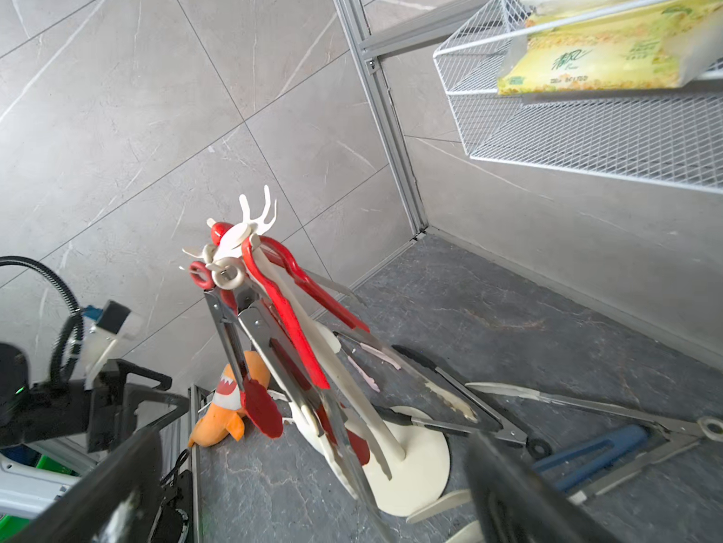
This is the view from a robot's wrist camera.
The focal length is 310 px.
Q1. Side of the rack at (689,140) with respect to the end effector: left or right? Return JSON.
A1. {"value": "right"}

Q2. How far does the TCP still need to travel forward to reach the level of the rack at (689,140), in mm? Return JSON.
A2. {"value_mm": 202}

